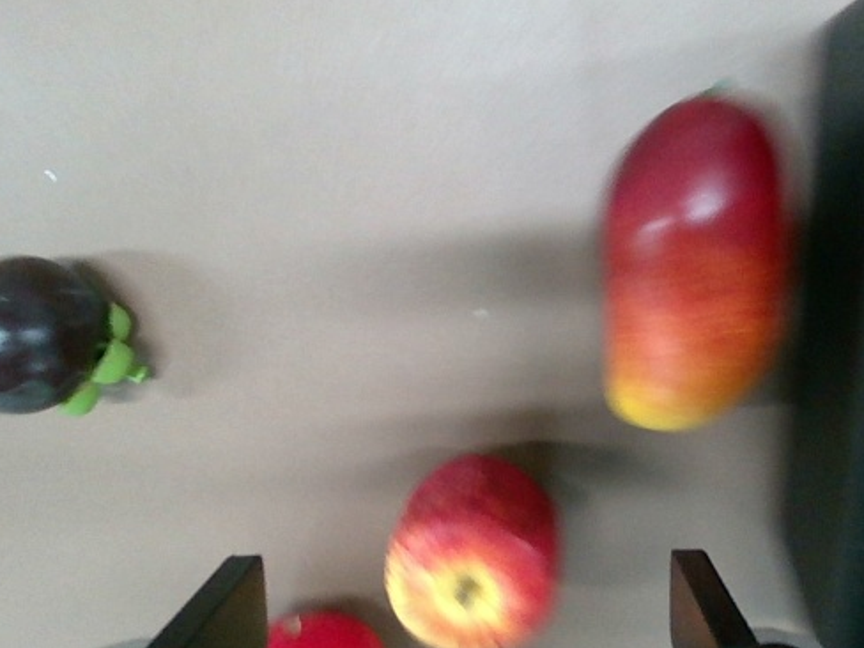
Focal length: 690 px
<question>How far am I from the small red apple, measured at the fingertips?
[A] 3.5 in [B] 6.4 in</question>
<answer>A</answer>
